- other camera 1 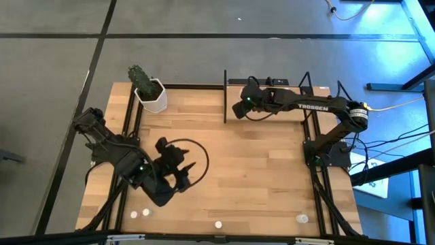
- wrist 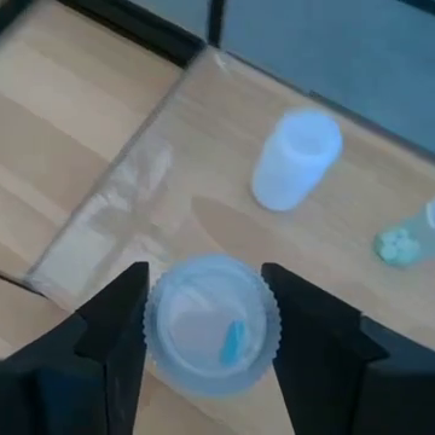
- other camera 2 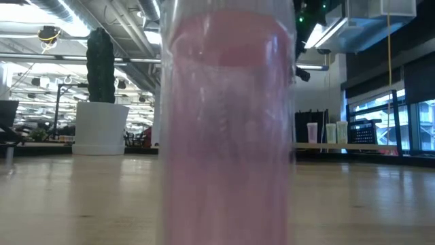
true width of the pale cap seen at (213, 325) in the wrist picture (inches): 1.2
